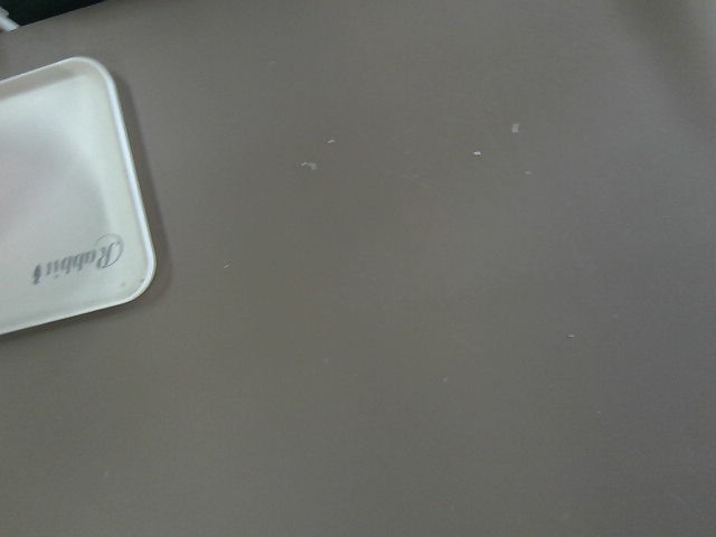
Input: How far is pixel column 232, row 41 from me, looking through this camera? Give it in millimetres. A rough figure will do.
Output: 438
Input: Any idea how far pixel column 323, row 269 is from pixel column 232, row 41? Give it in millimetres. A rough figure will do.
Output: 208
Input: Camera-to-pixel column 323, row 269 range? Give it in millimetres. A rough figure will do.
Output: 414
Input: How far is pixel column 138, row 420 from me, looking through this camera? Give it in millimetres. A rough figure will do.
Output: 426
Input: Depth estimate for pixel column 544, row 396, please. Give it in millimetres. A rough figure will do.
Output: 386
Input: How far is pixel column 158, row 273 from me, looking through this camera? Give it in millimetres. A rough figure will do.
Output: 432
